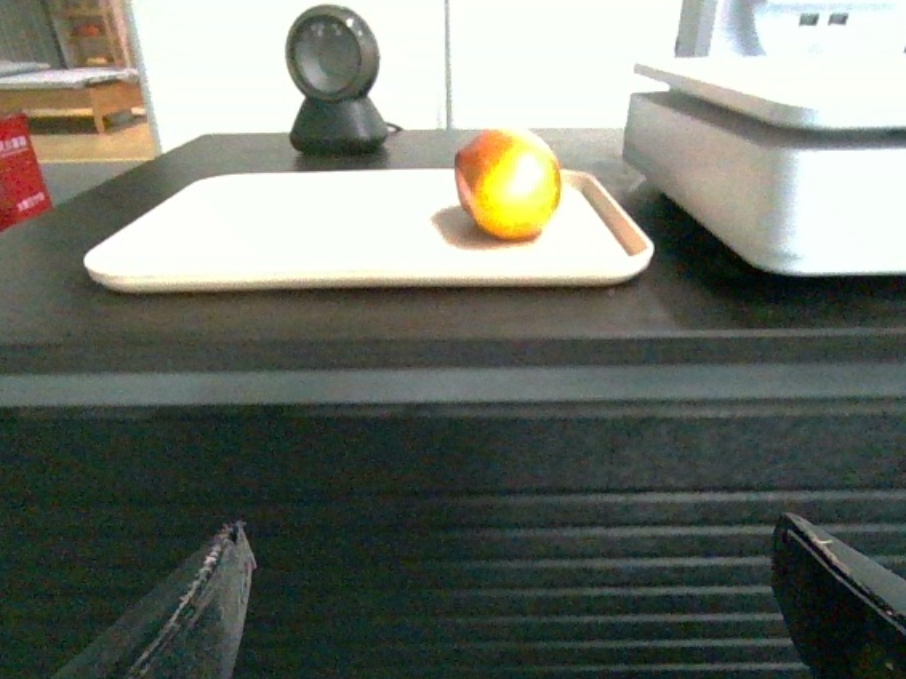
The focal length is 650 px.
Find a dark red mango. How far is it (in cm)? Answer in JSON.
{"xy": [506, 183], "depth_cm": 36.5}
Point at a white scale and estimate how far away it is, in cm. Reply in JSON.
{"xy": [789, 176], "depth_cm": 27.7}
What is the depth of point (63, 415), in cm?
30.9
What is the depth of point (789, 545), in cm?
9.5
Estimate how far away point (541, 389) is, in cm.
29.8
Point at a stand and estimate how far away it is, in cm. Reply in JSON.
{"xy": [338, 72], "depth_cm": 64.0}
